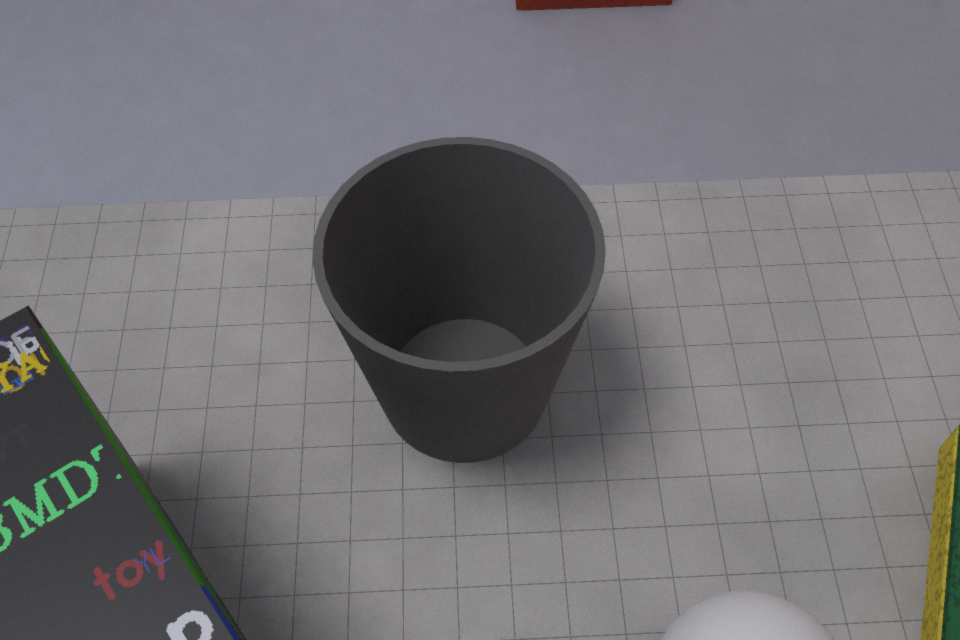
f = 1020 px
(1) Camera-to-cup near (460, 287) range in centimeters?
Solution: 37.3
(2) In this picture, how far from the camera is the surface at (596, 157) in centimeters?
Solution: 152.2
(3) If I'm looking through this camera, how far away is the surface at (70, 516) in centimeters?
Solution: 24.1
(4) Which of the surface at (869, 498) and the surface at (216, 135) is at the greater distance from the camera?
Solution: surface at (216, 135)
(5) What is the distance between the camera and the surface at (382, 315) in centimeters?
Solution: 35.8
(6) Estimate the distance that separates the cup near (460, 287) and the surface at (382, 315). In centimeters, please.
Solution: 3.3
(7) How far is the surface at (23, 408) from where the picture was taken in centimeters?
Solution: 25.6
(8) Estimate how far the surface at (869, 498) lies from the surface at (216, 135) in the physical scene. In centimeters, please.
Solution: 135.9
